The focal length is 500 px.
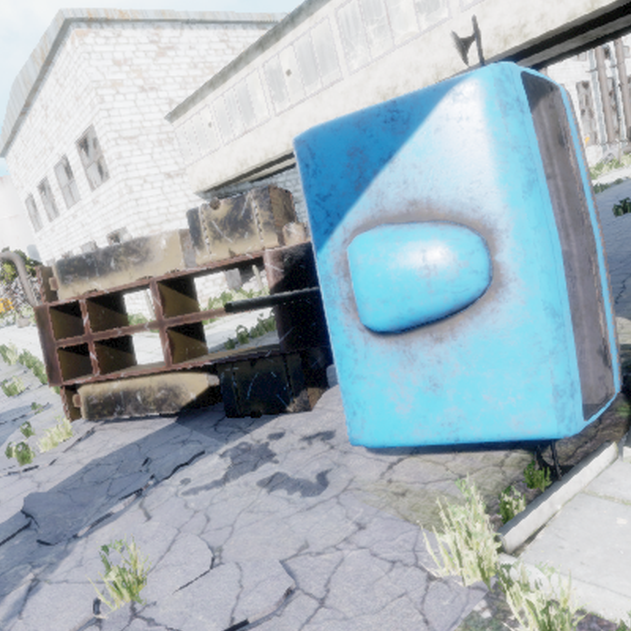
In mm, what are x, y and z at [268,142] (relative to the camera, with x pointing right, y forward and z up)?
(-1450, 15371, 5319)

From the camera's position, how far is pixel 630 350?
6.29 m

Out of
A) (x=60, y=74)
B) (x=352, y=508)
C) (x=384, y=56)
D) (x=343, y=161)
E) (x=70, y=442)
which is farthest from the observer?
(x=60, y=74)

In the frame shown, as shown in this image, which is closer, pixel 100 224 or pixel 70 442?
pixel 70 442

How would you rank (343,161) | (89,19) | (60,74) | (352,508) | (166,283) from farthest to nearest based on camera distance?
(60,74), (89,19), (166,283), (352,508), (343,161)

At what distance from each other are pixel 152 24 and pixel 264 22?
17.4 feet

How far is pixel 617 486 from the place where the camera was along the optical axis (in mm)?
3981

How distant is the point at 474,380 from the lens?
3.86 m

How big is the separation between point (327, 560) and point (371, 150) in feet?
10.5

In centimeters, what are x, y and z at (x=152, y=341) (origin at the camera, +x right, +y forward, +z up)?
(-513, 1565, -80)

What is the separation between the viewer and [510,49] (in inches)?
370

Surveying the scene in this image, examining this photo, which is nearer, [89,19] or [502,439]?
[502,439]

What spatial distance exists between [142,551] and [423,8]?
14.9m

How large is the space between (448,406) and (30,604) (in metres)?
3.94

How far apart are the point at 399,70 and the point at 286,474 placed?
9.40m

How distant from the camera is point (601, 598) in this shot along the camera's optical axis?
291 cm

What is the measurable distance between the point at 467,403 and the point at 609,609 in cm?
147

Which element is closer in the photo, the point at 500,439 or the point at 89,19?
the point at 500,439

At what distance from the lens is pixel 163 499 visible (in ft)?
18.3

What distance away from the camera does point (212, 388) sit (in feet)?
25.9

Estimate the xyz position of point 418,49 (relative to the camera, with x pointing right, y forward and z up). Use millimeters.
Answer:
(2167, 10657, 5626)

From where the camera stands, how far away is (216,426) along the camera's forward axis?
727 centimetres

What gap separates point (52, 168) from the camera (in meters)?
24.4
